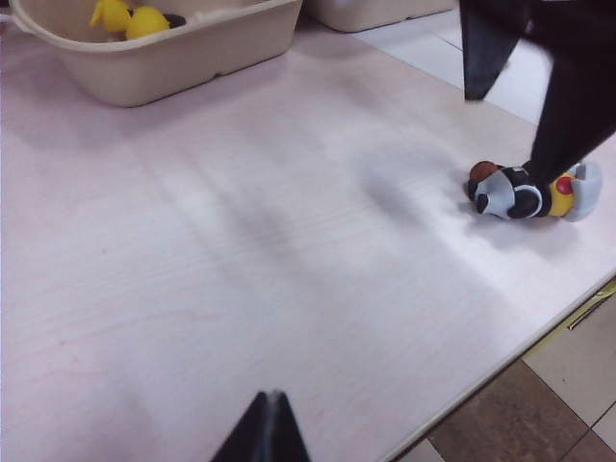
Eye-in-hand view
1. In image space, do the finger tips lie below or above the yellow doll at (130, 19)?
Below.
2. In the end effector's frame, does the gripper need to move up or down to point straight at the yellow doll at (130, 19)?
Up.
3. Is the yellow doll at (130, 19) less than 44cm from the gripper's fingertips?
Yes.
